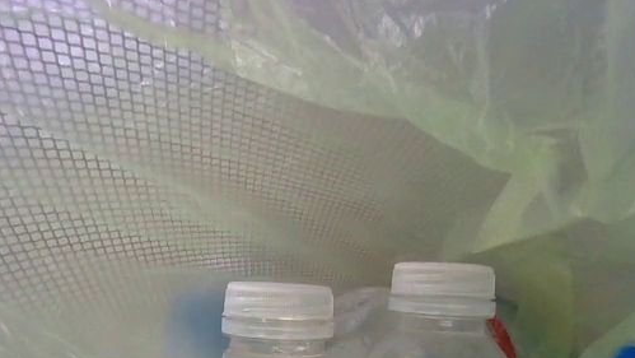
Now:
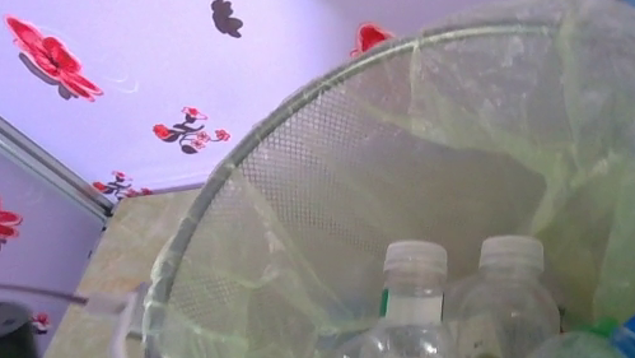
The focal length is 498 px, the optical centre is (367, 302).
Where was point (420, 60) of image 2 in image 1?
out of view
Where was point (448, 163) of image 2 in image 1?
[326, 130]
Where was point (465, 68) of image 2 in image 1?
out of view
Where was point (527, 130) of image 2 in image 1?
[485, 90]
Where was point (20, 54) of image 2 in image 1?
out of view
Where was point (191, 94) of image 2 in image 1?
out of view
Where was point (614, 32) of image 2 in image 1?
out of view
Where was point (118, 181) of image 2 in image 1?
out of view
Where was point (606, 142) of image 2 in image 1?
out of view
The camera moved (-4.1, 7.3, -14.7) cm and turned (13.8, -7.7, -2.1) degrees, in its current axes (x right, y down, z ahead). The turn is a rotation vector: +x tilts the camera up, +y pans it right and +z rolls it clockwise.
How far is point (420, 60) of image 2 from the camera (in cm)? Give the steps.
Same point in image 1: out of view, so can't triangulate
Estimated depth ≈ 26.8 cm
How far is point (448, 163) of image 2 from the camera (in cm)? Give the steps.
Same point in image 1: (326, 130)
Lens distortion: small
Without the rotation = (326, 130) rotated by (-13.8, 7.7, 2.1) degrees = (398, 256)
Parallax in y = 256 - 163 = 93 px
Pixels from centre = 256 - 302 = -46 px
Depth = (focal length · move down - pixels from centre · move ahead) / parallax = (498 · 7.3 - (-46) · (-14.7)) / 93 = (3635.4 - 676.2) / 93 = 2959.2 / 93 = 31.8 cm
